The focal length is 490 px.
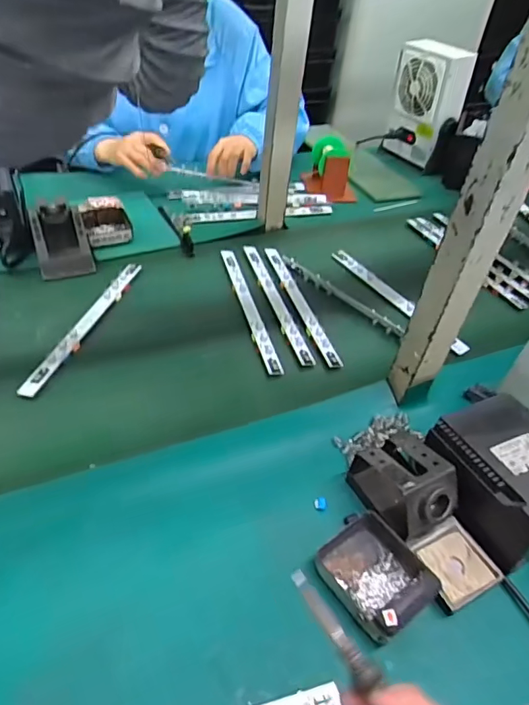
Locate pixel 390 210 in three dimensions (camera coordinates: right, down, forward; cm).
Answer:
(26.0, -29.3, 100.6)

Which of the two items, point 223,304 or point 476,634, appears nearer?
point 476,634

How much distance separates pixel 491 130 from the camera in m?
0.410

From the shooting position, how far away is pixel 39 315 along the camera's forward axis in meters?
0.687

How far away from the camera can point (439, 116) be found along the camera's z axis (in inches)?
41.56

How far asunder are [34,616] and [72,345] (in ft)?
1.063

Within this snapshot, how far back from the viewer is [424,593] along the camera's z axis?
0.433 metres

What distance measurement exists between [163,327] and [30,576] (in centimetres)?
35.8

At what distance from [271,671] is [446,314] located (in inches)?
14.72

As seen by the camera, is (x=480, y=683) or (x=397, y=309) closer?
(x=480, y=683)

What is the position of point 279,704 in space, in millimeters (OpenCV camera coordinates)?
(12, 273, 378)

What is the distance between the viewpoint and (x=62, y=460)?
536 mm

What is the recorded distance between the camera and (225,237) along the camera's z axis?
86.2 centimetres

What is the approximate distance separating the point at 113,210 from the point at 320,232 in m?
0.379

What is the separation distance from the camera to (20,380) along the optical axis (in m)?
0.595

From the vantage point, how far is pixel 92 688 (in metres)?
0.421

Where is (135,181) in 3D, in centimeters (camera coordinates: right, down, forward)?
(-26.2, -34.8, 99.4)

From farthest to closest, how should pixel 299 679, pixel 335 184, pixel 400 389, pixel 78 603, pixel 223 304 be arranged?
1. pixel 335 184
2. pixel 223 304
3. pixel 400 389
4. pixel 78 603
5. pixel 299 679

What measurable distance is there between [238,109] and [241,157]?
0.857ft

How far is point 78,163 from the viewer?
0.992m

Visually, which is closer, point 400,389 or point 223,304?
point 400,389

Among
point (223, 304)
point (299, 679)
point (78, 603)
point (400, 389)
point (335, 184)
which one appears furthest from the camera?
point (335, 184)

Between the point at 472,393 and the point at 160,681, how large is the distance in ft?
1.557
